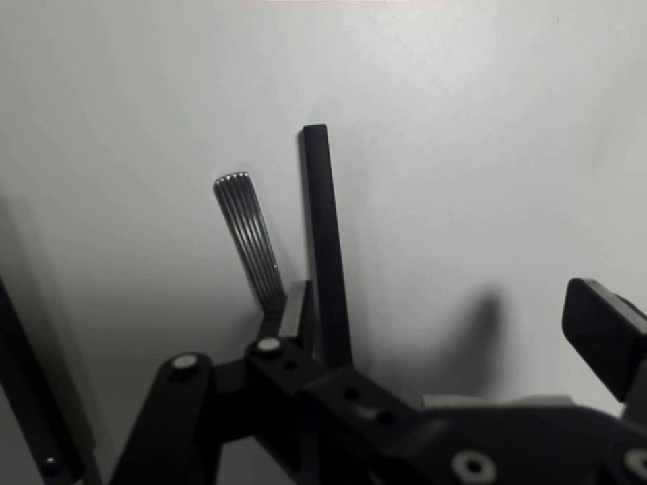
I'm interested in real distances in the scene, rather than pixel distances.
As the crow flies, pixel <120, 374> to pixel <623, 444> is 0.18 metres.
Comparing pixel <623, 444> with pixel <219, 56>, the object at greater depth is pixel <219, 56>.
From the look of it, pixel <490, 209> is 0.20 metres from the camera.
The camera sees pixel <563, 353> at a depth of 0.21 metres.
The distance between the lens and pixel <120, 374> is 0.20 metres.
Going straight from pixel <490, 209> to pixel <219, 56> covers 0.12 metres.
The estimated depth of pixel <250, 122> from the camera is 0.18 metres.
